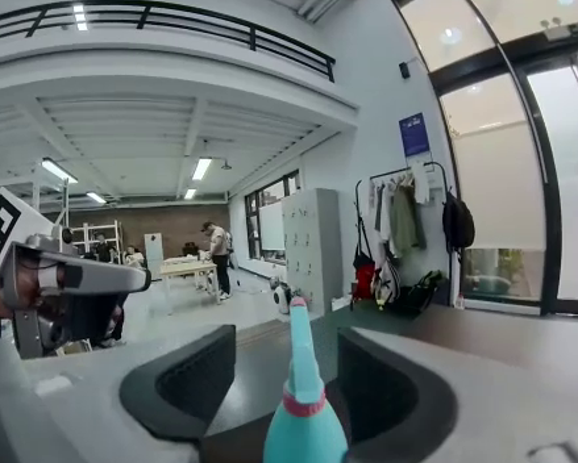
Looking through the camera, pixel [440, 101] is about 1696 millimetres away.
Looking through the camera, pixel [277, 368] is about 689 millimetres away.
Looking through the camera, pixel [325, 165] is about 2959 millimetres away.
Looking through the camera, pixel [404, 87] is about 1780 millimetres away.
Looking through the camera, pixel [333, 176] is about 2857 millimetres away.
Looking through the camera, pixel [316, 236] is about 2648 millimetres away.
